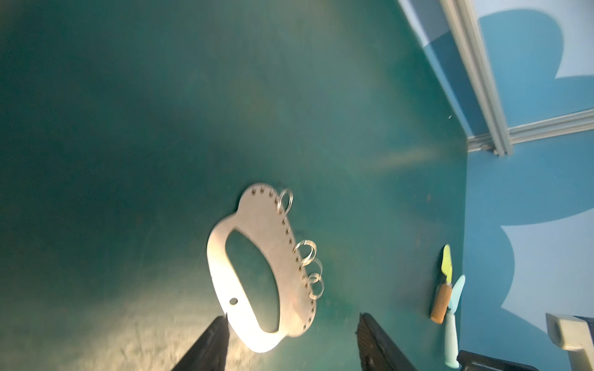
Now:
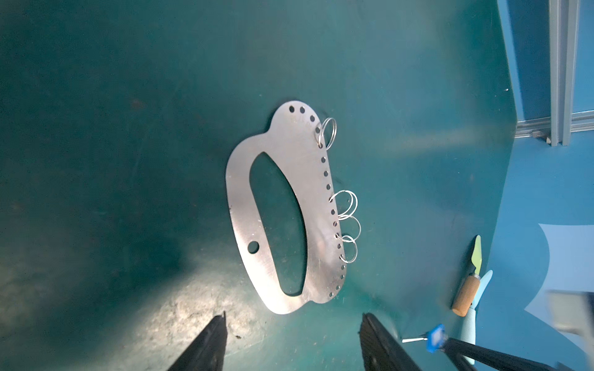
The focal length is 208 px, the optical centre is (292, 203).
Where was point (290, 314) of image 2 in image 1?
[270, 351]
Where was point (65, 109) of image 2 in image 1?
[93, 236]
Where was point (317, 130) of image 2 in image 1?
[276, 202]
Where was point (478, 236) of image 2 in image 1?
[446, 246]
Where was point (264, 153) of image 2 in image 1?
[235, 228]
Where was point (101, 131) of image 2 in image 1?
[116, 244]
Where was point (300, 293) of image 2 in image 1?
[277, 330]
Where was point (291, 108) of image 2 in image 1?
[253, 192]
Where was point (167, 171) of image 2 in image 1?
[162, 260]
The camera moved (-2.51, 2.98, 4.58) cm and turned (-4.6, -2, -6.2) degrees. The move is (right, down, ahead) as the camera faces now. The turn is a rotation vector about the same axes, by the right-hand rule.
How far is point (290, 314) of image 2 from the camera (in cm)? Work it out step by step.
Match in image 1: (270, 351)
Lens distortion: small, but non-square pixels can throw off triangulation
Depth ≈ 16.1 cm
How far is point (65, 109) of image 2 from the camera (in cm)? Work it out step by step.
Match in image 1: (93, 236)
Lens distortion: small
Without the rotation = (93, 236) rotated by (4.6, 2, 6.2) degrees = (106, 198)
Disparity in y = 198 - 109 = 89 px
Pixels from centre = 198 - 203 = -5 px
Depth = (focal length × move down - pixels from centre × move ahead) / disparity = (208 × 2.98 - (-5) × 4.58) / 89 = (619.84 - (-22.9)) / 89 = 642.74 / 89 = 7.2 cm
